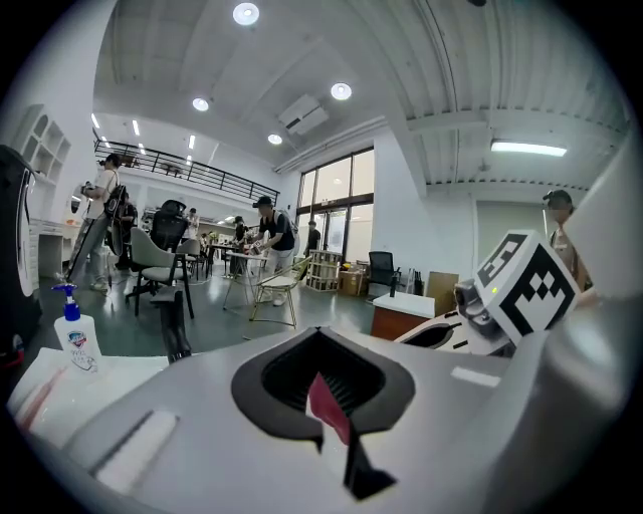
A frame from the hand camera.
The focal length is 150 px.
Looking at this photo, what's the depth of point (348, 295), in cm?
~307 cm

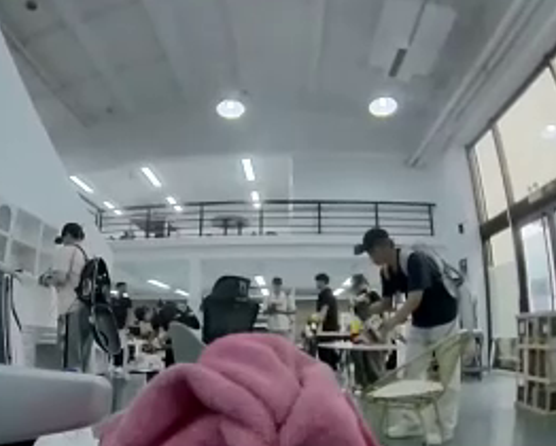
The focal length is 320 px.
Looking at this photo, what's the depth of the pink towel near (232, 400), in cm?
~9 cm

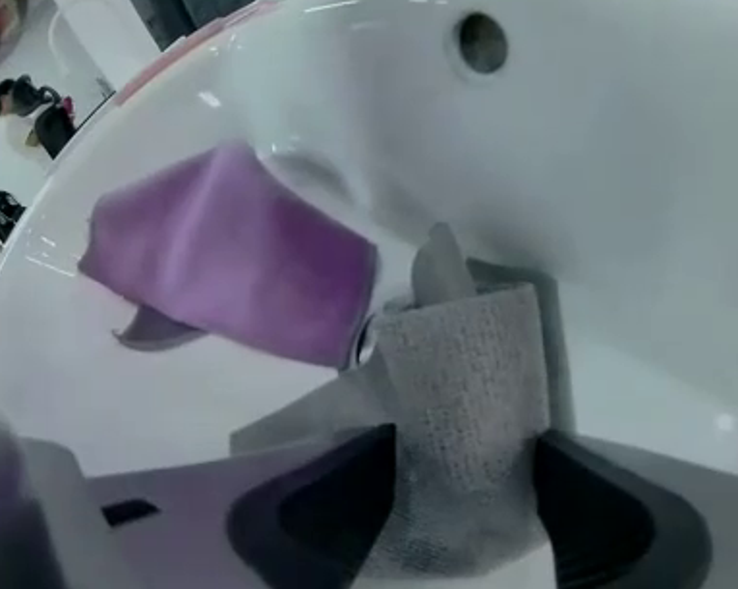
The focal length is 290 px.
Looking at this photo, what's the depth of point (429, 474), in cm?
~8 cm

